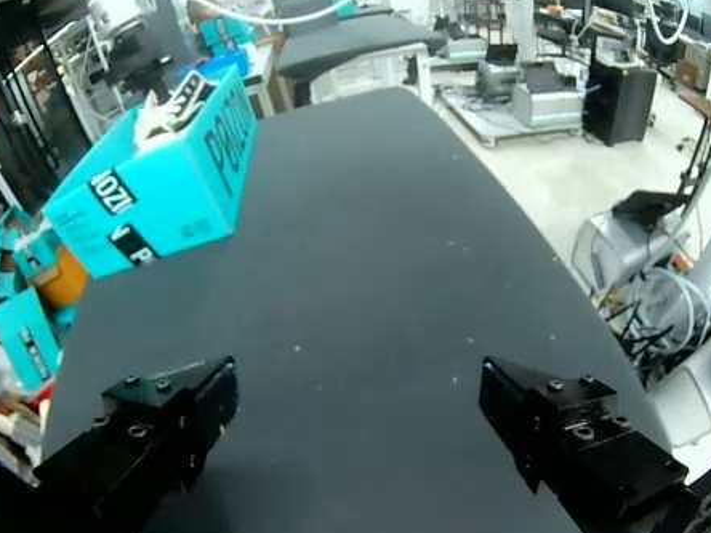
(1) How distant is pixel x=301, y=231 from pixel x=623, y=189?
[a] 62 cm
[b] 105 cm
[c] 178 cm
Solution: [c] 178 cm
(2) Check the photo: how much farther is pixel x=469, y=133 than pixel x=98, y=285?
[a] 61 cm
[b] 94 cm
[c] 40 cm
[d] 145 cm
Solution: [d] 145 cm
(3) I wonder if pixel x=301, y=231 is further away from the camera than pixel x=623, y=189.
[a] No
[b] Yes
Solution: [a] No
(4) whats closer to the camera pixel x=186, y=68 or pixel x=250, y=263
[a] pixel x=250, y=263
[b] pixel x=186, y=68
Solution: [a] pixel x=250, y=263
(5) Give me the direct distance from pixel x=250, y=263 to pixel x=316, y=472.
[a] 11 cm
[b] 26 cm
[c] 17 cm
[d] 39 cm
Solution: [b] 26 cm
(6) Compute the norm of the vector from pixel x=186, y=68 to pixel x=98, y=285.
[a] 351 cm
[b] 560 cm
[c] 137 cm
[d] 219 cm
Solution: [c] 137 cm
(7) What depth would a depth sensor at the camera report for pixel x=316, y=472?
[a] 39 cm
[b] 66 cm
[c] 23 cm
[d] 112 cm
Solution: [c] 23 cm
